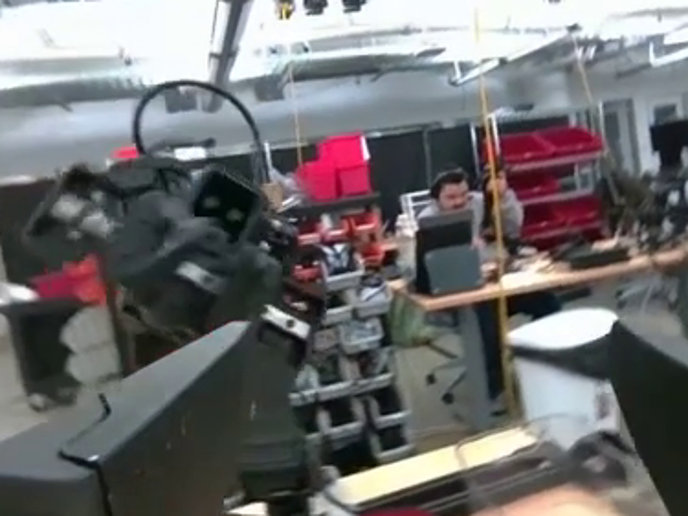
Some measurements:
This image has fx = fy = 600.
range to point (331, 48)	479 cm.
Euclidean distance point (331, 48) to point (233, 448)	500 cm.
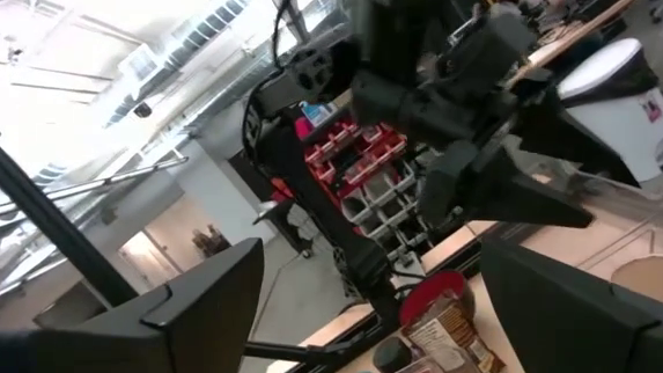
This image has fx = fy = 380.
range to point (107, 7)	314 cm.
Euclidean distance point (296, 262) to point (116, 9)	328 cm.
